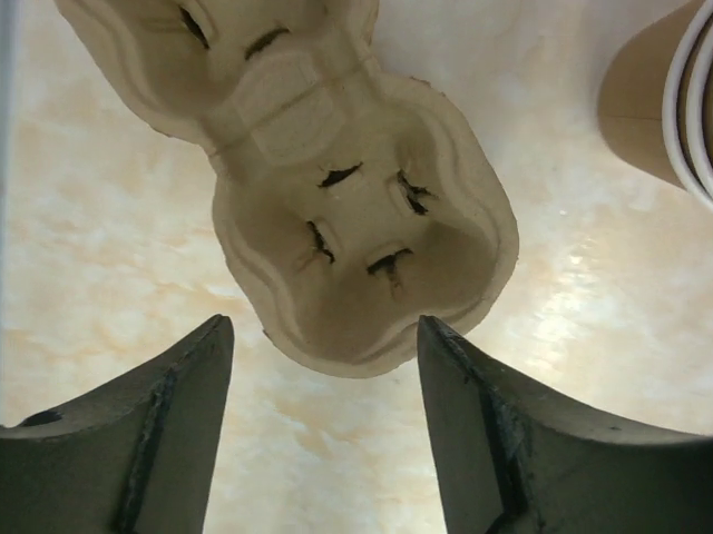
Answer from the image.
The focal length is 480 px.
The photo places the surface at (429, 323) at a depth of 142 mm.
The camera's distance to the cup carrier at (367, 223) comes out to 225 mm.
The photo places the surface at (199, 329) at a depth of 130 mm.
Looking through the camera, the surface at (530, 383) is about 99 mm away.
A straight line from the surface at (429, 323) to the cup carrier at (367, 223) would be 92 mm long.
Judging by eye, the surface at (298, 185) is 213 mm from the camera.
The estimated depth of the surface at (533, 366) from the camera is 277 mm.
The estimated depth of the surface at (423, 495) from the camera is 307 mm.
